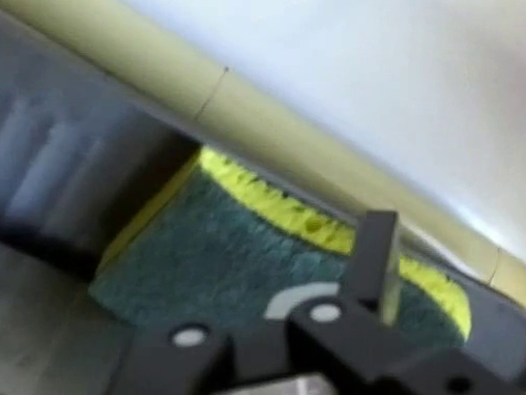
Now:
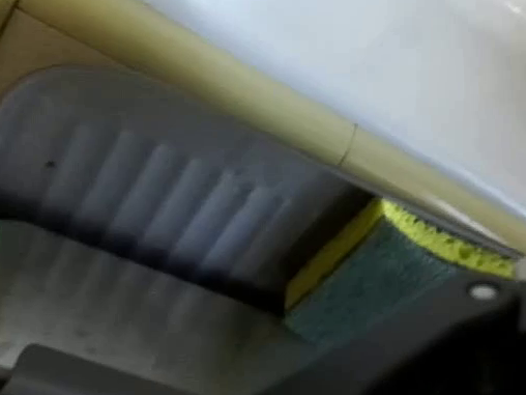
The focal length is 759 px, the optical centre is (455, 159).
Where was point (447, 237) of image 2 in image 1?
[295, 205]
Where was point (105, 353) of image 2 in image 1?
out of view
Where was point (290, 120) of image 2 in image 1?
[141, 54]
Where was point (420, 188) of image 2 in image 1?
[303, 150]
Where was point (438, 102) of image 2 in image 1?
[341, 54]
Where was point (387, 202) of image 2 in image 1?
[211, 152]
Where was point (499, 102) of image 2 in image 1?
[426, 64]
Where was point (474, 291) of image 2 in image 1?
on the gripper
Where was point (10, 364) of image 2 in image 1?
out of view
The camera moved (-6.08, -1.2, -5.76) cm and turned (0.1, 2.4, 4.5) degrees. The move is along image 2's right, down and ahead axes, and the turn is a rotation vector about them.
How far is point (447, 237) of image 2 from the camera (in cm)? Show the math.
Match in image 1: (295, 205)
Lens distortion: small
With the camera's turn undone = (295, 205) rotated by (-0.1, -2.4, -4.5) degrees = (266, 221)
Shift in x = 266 - 447 = -181 px
Pixels from centre = 266 - 455 = -189 px
Depth = (focal length * move right - pixels from centre * move ahead) / shift = (759 * (-6.08) - (-189) * (-5.76)) / (-181) = (-4614.72 - 1088.64) / (-181) = -5703.36 / (-181) = 31.5 cm
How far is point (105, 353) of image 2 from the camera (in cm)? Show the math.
Match in image 1: out of view, so can't triangulate
Depth by eye ~ 26.2 cm
